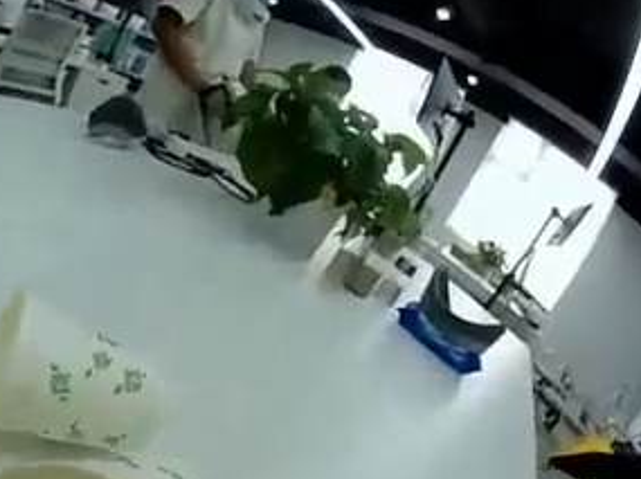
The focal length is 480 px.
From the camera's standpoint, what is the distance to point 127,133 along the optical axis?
2.815ft

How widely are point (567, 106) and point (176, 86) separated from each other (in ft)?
14.94

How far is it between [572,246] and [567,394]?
5.671 feet

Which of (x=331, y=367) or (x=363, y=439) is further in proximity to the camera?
(x=331, y=367)

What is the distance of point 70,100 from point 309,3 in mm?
4356

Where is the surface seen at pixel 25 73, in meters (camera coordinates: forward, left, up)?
(2.319, 1.624, 1.087)

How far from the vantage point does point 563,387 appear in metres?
4.27

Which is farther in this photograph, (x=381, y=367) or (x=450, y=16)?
(x=450, y=16)

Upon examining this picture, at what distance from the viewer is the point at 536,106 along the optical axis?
526.8 centimetres

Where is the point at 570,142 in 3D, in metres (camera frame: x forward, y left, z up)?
(5.077, -3.024, 1.274)

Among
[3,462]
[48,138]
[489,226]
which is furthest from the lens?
[489,226]

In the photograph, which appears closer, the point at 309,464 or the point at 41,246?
the point at 309,464

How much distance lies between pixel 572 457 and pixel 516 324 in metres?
3.18

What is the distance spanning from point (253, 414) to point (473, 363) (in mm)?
561

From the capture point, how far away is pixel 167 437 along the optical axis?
0.26 m

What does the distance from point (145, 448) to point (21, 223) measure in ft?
0.91

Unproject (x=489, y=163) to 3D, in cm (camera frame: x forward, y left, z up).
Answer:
(562.8, -211.2, 100.5)

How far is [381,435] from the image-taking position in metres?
0.42

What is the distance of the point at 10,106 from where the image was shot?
791 mm

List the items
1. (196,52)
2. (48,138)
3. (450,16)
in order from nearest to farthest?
(48,138) → (196,52) → (450,16)

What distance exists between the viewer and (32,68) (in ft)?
7.69

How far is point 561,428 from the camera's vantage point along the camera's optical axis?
12.317 ft

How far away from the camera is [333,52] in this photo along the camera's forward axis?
636.5 centimetres
